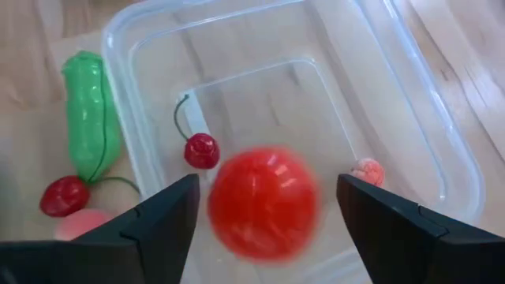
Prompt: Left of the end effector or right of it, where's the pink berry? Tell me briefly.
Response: Right!

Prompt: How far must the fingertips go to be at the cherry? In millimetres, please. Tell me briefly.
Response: Something like 87 mm.

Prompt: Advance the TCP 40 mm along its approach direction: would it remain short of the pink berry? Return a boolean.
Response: true

